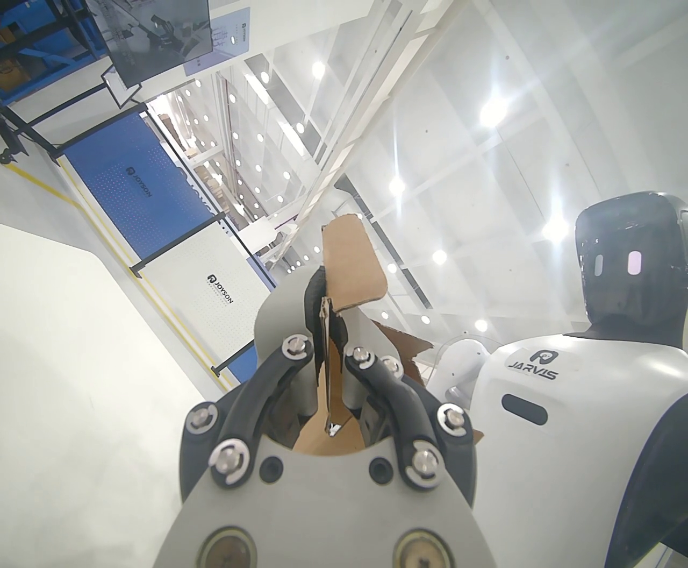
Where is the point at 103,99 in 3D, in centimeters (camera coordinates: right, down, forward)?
(-224.0, -188.2, 233.0)

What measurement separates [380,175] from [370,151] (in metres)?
0.463

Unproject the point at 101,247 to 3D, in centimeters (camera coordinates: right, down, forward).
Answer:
(-223.6, -40.4, 241.4)

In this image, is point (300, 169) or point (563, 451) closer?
point (563, 451)

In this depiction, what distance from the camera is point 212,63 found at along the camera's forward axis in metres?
2.789

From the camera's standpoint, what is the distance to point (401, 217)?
16.870ft

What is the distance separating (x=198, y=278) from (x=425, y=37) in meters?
3.898

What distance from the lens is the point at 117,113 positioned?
2657mm

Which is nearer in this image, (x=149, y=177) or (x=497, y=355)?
(x=497, y=355)

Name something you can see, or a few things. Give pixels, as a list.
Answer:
- carton (352, 268)

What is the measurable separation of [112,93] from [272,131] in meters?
3.684

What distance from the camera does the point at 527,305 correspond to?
4.337 m

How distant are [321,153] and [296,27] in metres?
2.392

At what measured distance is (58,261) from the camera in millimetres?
423

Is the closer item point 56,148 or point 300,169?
point 56,148

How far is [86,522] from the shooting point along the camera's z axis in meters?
0.202

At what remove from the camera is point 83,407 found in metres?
0.290

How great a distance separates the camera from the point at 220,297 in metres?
2.964
